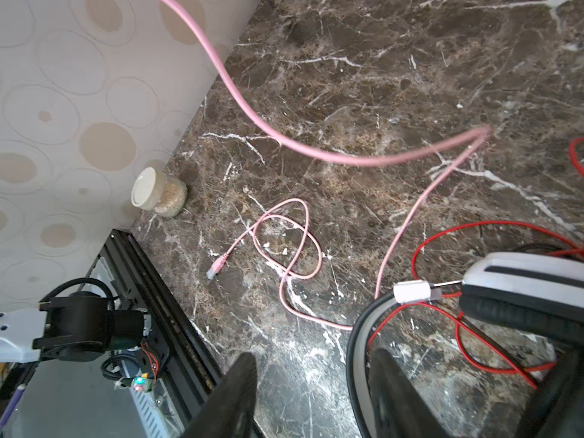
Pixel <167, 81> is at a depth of 25.6 inches.
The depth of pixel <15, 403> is 27.0 inches.
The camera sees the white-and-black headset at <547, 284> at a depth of 5.9 inches.
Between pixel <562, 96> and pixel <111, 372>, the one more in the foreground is pixel <562, 96>.
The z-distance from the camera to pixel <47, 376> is 26.2 inches.
